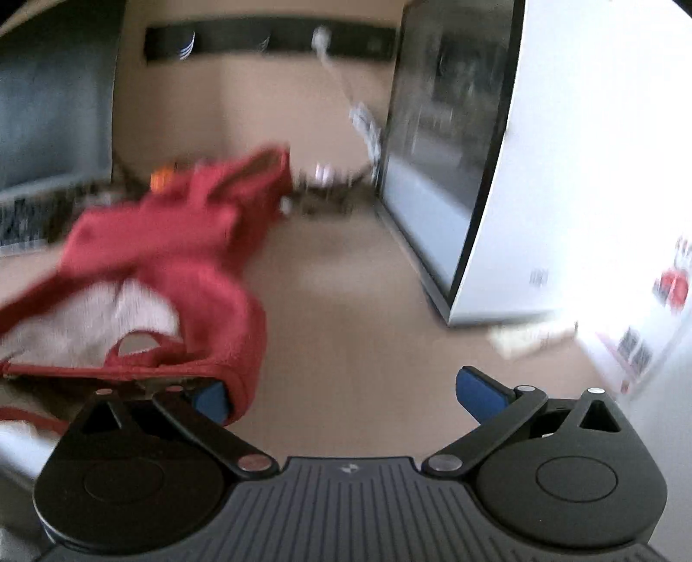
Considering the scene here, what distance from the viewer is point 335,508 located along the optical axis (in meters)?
0.044

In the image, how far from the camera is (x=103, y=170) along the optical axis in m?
0.413

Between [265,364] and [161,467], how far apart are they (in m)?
0.202

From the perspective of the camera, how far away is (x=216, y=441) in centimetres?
6.2

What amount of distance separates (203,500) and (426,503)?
0.123 ft

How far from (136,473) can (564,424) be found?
0.095 m

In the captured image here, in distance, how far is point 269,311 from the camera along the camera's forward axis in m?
0.299

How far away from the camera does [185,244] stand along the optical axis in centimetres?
28.9

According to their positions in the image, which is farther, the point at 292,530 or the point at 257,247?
the point at 257,247

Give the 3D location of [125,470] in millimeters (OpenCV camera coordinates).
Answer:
(-44, 34, 44)

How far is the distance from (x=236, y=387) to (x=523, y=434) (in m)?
0.098

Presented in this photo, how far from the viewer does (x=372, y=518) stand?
0.042 metres

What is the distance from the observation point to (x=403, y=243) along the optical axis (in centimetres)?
44.5

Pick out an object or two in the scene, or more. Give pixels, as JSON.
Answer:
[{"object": "white computer case", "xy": [541, 164]}, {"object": "garment", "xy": [208, 277]}]

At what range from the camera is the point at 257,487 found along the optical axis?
48 millimetres

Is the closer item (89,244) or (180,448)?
(180,448)

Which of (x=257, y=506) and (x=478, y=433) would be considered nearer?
(x=257, y=506)

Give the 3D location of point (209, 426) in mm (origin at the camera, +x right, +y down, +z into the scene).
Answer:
(-34, 32, 67)
